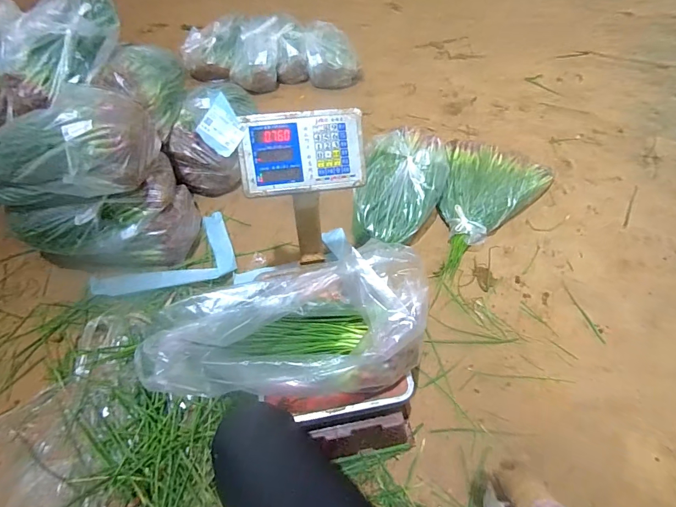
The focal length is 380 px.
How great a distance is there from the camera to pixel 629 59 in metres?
1.705

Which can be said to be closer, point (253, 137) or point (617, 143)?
point (253, 137)

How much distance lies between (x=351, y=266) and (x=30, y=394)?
0.906 metres

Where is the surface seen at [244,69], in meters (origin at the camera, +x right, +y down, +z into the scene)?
(-0.387, -0.766, 1.589)

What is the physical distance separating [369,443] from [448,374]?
0.271 meters

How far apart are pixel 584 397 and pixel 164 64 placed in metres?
1.484

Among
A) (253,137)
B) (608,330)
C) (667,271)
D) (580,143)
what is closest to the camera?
(253,137)

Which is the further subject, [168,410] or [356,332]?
[168,410]

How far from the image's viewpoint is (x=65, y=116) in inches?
37.33

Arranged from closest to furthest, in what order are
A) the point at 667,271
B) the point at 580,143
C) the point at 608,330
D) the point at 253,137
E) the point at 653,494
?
the point at 253,137
the point at 653,494
the point at 608,330
the point at 667,271
the point at 580,143

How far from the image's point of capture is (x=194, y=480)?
2.638 ft

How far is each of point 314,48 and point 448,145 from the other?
2.513ft

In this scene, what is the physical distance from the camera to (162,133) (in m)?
1.202

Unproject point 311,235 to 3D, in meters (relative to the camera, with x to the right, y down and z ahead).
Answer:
(-0.064, -0.044, 0.930)

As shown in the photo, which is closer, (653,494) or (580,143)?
(653,494)

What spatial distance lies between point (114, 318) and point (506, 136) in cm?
150.8

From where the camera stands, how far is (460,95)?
1.654 meters

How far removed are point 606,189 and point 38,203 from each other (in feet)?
5.776

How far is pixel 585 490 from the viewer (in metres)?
0.820

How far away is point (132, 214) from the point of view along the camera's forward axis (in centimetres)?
105.3

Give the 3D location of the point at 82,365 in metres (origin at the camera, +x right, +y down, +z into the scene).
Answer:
(-0.647, 0.284, 0.984)

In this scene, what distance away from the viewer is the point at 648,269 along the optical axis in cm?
114.3

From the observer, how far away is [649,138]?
1467 mm
